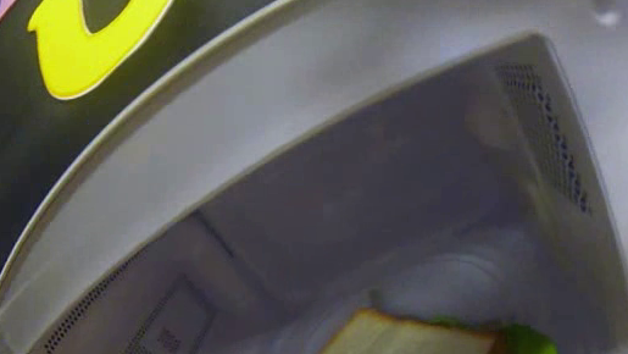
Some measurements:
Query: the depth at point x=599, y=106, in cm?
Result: 7.3 cm.
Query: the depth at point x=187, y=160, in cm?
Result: 10.1 cm.
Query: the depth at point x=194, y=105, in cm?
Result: 9.6 cm.
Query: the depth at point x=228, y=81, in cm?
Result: 9.2 cm.
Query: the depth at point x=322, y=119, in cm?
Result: 9.1 cm.
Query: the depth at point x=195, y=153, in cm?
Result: 10.0 cm.
